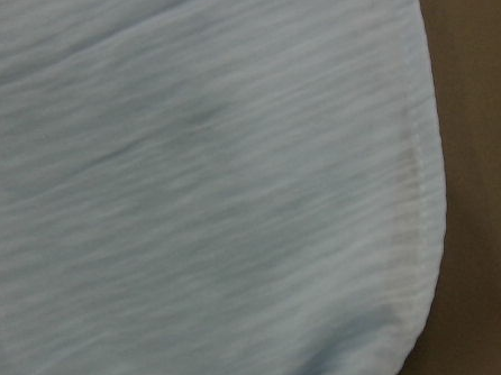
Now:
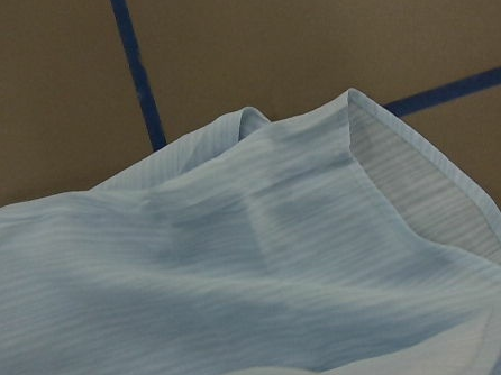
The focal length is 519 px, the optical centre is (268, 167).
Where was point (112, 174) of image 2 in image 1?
out of view
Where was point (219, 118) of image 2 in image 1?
out of view
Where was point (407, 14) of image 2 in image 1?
out of view
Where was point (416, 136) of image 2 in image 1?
out of view
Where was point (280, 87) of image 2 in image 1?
out of view
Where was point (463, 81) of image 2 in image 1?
out of view
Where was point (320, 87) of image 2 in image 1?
out of view
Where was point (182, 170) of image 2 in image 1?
out of view
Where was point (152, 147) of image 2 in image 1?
out of view
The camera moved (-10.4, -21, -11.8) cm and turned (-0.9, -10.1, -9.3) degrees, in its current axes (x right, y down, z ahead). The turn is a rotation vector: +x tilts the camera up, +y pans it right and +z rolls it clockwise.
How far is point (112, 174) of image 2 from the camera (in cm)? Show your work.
Match in image 1: out of view, so can't triangulate
Estimated depth: about 33.3 cm
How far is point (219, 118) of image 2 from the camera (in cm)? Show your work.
Match in image 1: out of view, so can't triangulate
Estimated depth: about 31.6 cm
